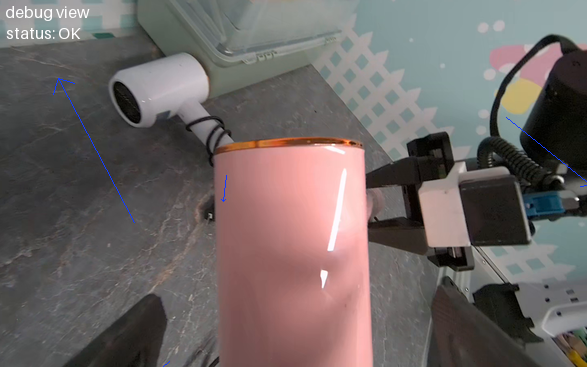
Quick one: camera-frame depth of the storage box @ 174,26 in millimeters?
roughly 399 millimetres

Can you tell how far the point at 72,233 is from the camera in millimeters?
roughly 293 millimetres

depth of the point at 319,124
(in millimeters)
roughly 625 millimetres

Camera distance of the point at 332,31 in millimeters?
roughly 608 millimetres

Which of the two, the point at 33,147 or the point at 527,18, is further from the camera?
the point at 527,18

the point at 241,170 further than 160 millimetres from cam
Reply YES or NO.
NO

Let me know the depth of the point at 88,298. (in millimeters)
roughly 279 millimetres

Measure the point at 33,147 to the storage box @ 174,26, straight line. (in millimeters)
roughly 235 millimetres

